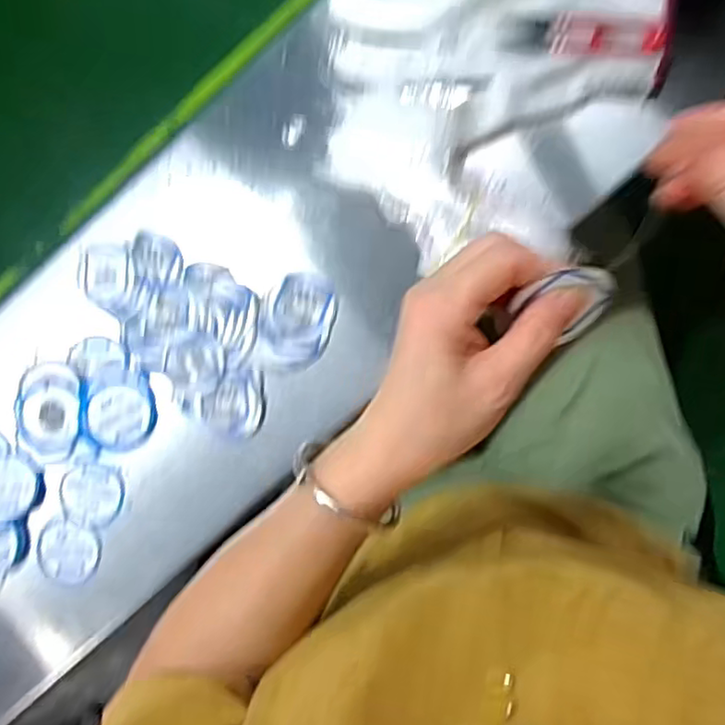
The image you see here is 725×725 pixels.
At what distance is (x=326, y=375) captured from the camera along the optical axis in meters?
0.463

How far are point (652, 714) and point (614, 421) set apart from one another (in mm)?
301

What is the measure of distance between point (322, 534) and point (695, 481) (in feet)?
1.217

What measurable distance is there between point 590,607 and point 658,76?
0.328 metres

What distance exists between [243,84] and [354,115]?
0.096m

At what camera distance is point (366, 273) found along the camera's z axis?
1.496 ft

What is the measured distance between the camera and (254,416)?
0.462m

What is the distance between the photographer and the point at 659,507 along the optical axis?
49.8 centimetres

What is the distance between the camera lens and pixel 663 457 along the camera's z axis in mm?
529

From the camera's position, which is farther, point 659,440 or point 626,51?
point 659,440

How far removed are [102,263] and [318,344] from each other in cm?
17.3

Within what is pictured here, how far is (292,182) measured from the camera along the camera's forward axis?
1.518 ft

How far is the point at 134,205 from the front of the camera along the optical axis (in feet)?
1.582

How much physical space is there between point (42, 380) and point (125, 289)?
0.090 m

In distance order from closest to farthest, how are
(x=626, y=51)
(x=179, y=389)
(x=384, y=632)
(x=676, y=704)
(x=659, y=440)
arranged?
(x=676, y=704), (x=384, y=632), (x=626, y=51), (x=179, y=389), (x=659, y=440)

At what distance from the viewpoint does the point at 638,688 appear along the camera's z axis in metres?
0.268

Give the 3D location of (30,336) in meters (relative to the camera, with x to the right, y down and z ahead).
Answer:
(-0.246, -0.020, 0.496)

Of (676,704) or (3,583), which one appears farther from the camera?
(3,583)

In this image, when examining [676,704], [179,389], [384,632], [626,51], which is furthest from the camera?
[179,389]

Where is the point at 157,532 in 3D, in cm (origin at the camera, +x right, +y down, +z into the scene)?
(-14.8, 12.3, 48.1)

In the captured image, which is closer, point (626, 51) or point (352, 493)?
point (352, 493)

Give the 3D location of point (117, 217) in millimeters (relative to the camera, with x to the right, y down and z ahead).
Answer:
(-180, -107, 486)

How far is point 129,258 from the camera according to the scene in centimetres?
48.0
